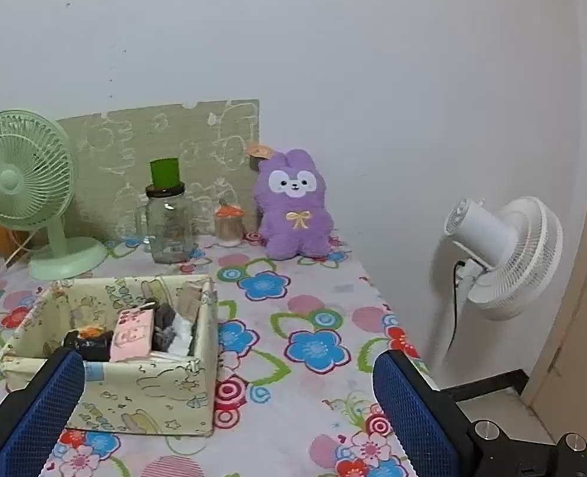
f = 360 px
### How far does point (282, 396) lie from the point of view of this shot?
a. 35.7 cm b. 53.2 cm
a

### distance camera point (30, 4)
a. 50.5 cm b. 90.3 cm
a

### Of point (168, 224) and point (367, 435), which one is farther from the camera?
a. point (367, 435) b. point (168, 224)
b

### Need depth of point (343, 109) from the camera.
a. 44.9 cm b. 73.0 cm
b

### What's the as-the-crow-flies distance from point (521, 353) to point (343, 109)?
a. 113.6 cm b. 65.1 cm
a

### How distant is point (168, 224) from point (367, 435)?
a. 10.9 cm b. 47.5 cm c. 22.7 cm
b

### What's the camera's distance to point (307, 19)?
a. 122.2 cm b. 64.8 cm c. 434.8 cm d. 230.5 cm
b

